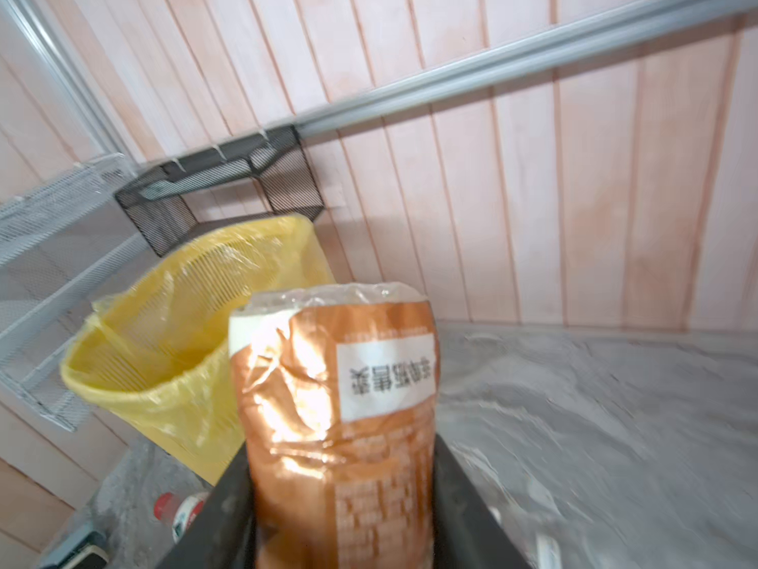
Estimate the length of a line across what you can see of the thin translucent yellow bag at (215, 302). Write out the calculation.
Actual size: about 25.2 cm
Opposite edges: (134, 426), (271, 218)
Size in the image = sqrt((271 - 134)^2 + (426 - 218)^2) = 249 px
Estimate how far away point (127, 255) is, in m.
0.623
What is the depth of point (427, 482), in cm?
7.4
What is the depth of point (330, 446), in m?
0.065
